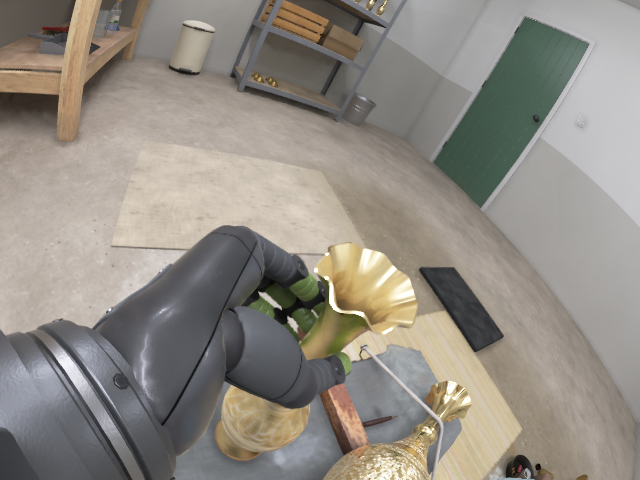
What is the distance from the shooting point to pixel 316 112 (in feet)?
7.769

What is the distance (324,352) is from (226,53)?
8.382 ft

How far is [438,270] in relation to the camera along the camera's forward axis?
117.6cm

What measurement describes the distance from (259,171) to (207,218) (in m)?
0.406

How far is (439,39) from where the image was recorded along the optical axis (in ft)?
8.394

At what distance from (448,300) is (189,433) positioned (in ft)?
3.639

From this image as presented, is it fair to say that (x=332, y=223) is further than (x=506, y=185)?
No

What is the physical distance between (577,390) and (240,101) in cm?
258.3

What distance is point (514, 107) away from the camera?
2.250 metres

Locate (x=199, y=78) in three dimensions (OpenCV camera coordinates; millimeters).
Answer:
(-855, -1145, 1827)

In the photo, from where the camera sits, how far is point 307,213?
1079 millimetres

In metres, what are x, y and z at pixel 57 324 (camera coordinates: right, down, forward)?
(-0.066, 0.021, 0.054)

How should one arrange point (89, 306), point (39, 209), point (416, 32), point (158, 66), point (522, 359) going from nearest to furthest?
1. point (89, 306)
2. point (39, 209)
3. point (522, 359)
4. point (158, 66)
5. point (416, 32)

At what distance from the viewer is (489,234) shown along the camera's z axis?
82.19 inches

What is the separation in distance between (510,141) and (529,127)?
0.774 feet

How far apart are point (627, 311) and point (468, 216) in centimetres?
154.7

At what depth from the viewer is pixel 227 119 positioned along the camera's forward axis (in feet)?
4.711

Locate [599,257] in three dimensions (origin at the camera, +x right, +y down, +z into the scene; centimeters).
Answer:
(214.2, 13.4, 162.5)

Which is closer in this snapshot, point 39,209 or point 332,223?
point 39,209

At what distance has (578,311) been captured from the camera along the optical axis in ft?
5.681

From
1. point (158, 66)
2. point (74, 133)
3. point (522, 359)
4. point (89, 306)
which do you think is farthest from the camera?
point (158, 66)

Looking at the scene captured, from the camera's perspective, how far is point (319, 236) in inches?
39.49

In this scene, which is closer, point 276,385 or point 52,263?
point 276,385
